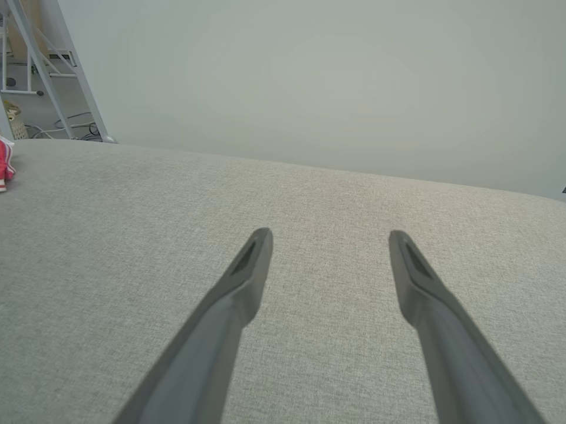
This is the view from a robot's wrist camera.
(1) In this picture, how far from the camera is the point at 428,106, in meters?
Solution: Looks like 0.527 m.
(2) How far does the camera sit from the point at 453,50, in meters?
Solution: I'd estimate 0.461 m.
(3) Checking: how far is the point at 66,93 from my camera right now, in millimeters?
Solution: Approximately 1980 mm.
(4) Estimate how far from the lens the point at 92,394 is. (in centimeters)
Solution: 20.3 cm, roughly.
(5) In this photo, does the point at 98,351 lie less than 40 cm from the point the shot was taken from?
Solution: Yes
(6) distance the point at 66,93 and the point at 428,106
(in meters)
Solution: Close to 2.276 m.
